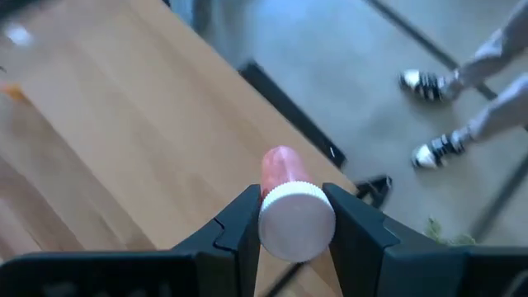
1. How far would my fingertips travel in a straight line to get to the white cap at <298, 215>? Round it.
around 2 cm
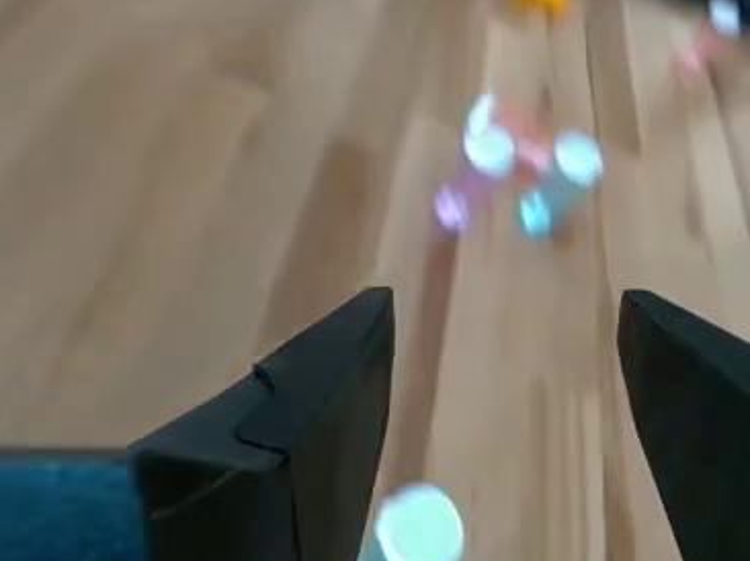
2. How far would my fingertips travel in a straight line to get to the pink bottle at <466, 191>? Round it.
around 26 cm
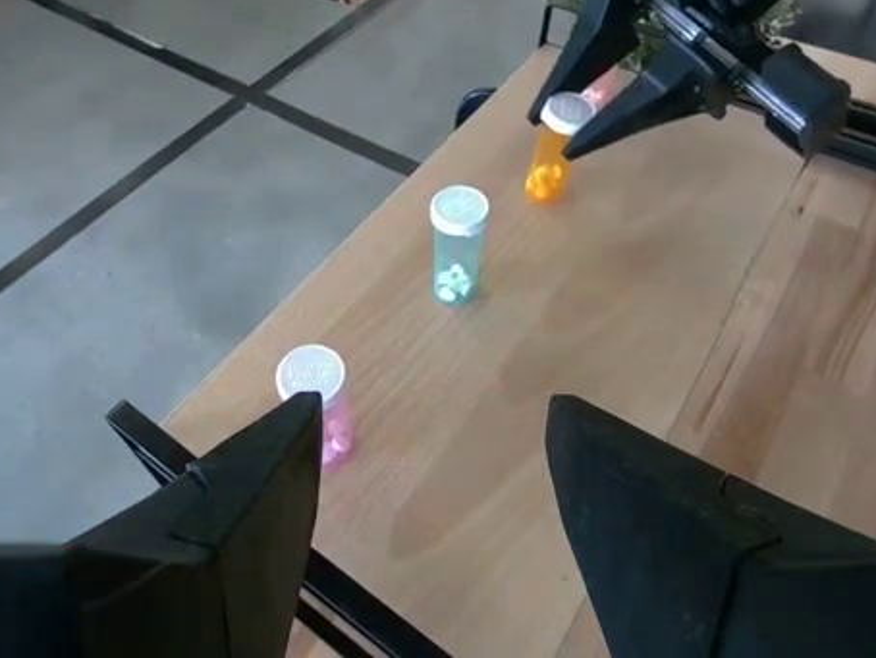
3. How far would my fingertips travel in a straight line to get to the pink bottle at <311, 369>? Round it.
around 13 cm
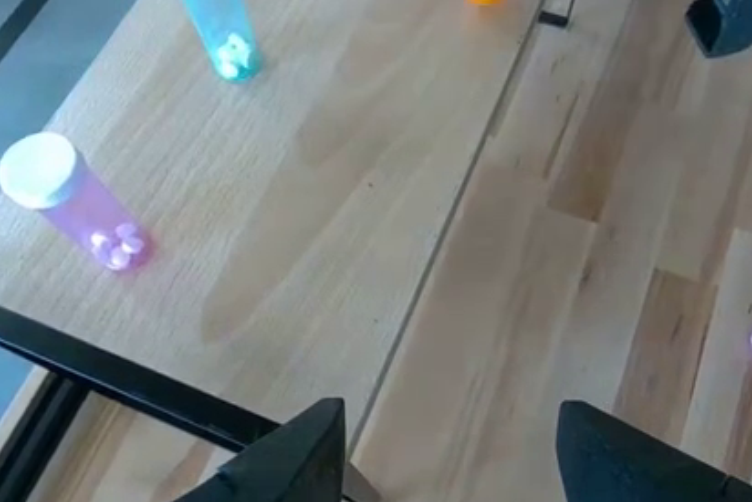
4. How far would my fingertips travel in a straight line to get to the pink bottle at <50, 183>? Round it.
around 16 cm
